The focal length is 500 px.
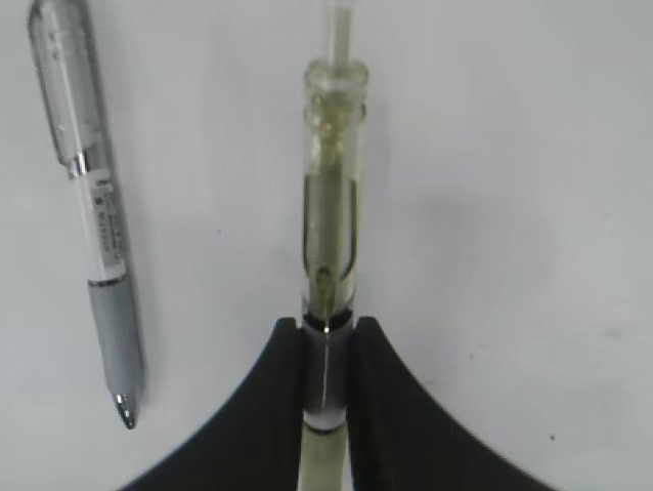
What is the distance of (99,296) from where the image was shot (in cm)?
16.0

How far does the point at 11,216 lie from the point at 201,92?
0.075 m

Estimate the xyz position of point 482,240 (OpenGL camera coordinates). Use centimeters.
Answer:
(5.0, 0.2, -16.0)

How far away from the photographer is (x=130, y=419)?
0.178 metres

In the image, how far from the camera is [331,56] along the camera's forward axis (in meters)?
0.143

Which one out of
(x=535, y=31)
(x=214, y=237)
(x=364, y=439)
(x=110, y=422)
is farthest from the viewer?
(x=110, y=422)

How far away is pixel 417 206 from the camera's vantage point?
0.158 metres

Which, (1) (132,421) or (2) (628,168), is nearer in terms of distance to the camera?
(2) (628,168)

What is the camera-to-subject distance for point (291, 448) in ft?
0.276

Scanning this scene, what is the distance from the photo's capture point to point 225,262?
6.51 inches

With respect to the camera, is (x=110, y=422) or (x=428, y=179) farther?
(x=110, y=422)

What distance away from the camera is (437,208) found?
158 mm

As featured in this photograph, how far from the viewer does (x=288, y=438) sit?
78 mm

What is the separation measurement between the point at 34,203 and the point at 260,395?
0.118 metres

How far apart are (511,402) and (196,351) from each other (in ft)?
0.365

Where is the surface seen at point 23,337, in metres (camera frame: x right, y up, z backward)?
(-0.105, -0.032, -0.177)

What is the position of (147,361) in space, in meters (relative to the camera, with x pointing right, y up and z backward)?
(-0.062, -0.040, -0.178)

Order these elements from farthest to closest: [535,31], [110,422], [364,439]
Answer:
[110,422] → [535,31] → [364,439]

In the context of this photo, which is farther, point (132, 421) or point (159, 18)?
point (132, 421)

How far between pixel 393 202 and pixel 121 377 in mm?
106

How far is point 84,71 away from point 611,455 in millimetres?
215

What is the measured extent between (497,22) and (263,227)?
9.1 centimetres

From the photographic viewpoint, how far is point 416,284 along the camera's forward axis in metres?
0.166
